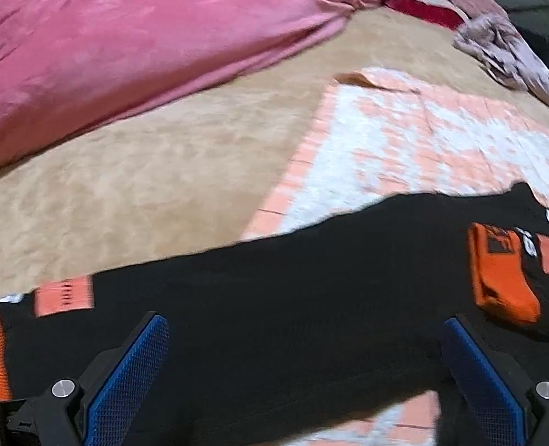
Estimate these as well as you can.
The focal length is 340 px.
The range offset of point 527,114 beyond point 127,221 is 30 centimetres.
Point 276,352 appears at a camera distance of 18 centimetres.
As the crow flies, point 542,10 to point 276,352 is 224 centimetres.
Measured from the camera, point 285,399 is 16 centimetres away.
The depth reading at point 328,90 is 48 centimetres.
